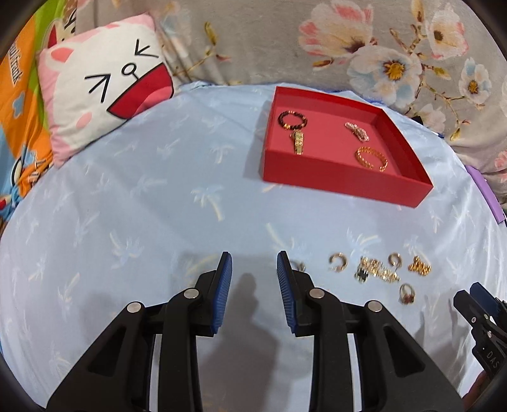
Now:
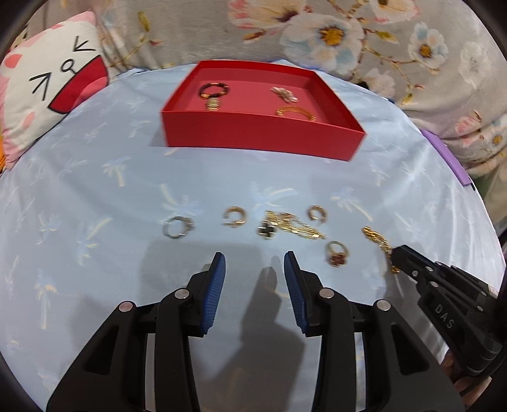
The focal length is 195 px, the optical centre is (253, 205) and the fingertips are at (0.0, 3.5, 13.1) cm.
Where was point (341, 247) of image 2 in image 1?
[410, 288]
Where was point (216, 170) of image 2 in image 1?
[314, 214]
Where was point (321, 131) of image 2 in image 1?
[398, 183]
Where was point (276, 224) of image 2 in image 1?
[367, 269]
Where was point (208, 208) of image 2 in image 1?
[315, 252]
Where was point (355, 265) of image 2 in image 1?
[418, 304]
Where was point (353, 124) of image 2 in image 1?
[422, 175]
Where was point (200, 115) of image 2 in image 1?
[297, 158]
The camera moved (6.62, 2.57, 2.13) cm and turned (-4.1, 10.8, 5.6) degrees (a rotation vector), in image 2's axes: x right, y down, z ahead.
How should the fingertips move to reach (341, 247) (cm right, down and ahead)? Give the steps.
Match in image 1: (410, 288)
Lens distortion: too large to triangulate
Depth by eye: about 15.8 cm
Right of the camera: about 7.8 cm
Down from the camera: about 3.7 cm
From the fingertips = (right, down, depth) - fingertips = (7.8, 3.7, 15.8) - (0.0, 3.5, 13.1) = (7.8, 0.2, 2.7) cm
If I closed now, would that point be between the fingertips? no
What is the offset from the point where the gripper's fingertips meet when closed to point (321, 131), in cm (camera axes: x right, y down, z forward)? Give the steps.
Match in image 1: (398, 183)
Lens distortion: noticeable, but triangulation still works here
Without the rotation = (398, 183) rotated by (4.1, -10.8, -5.6) degrees = (346, 161)
Shift in y = 161 - 131 = 30 px
Pixels from centre = 161 - 205 = -44 px
Depth = (focal length * move down - pixels from centre * move ahead) / shift = (195 * 2.57 - (-44) * 2.13) / 30 = (501.15 - (-93.72)) / 30 = 594.87 / 30 = 19.8 cm
Right of the camera: about 7.6 cm
Down from the camera: about -8.4 cm
From the fingertips = (right, down, depth) - fingertips = (7.6, -8.4, 19.8) - (0.0, 3.5, 13.1) = (7.6, -11.9, 6.7) cm
If I closed now, would that point be between the fingertips? no
